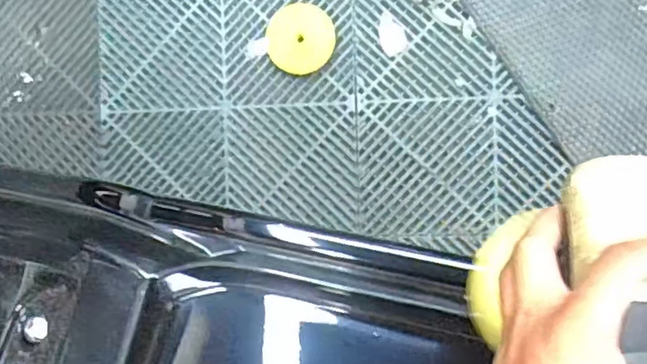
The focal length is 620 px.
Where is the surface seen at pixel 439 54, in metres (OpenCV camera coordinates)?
(0.167, -0.184, 0.894)

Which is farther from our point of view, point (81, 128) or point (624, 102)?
point (81, 128)

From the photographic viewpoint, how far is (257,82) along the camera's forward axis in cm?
92.4

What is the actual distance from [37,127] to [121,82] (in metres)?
0.15

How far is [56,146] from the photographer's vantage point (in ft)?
3.12

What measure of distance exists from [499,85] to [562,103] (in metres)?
0.09

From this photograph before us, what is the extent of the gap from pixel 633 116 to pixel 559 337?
0.69 m

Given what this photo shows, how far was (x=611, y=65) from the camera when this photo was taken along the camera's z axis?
0.86 metres

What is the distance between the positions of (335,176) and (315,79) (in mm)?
146

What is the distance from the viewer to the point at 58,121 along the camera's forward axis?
950mm

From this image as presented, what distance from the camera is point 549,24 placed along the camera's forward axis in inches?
34.23

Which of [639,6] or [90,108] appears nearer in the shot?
[639,6]

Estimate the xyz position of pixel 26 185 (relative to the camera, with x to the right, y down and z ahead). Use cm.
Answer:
(-26.0, 0.3, 53.2)

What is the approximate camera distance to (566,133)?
87.1cm

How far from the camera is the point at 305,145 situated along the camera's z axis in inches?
36.34

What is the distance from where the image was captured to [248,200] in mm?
936

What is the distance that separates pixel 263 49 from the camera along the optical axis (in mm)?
915

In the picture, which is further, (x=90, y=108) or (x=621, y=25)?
(x=90, y=108)

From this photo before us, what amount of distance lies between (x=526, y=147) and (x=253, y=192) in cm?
40.3

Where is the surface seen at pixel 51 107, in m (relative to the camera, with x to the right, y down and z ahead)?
(-0.424, -0.116, 0.950)

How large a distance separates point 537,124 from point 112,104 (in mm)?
632
